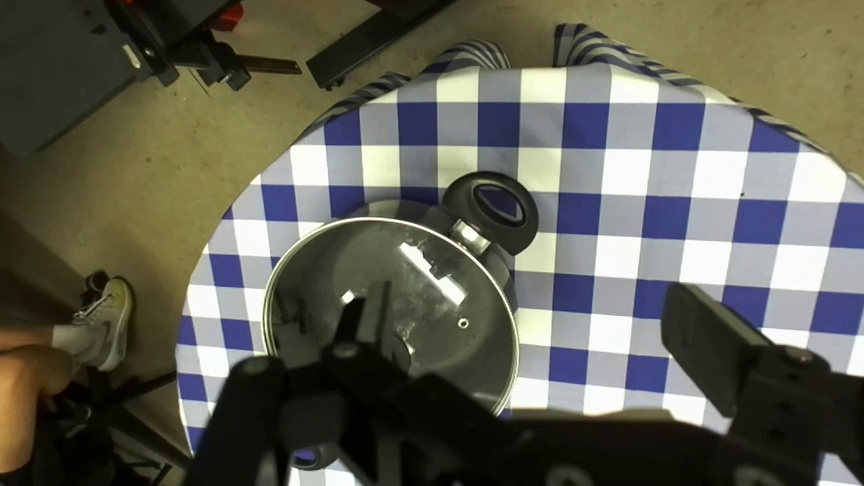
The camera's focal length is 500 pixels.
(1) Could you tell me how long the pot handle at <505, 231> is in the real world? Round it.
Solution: 8 cm
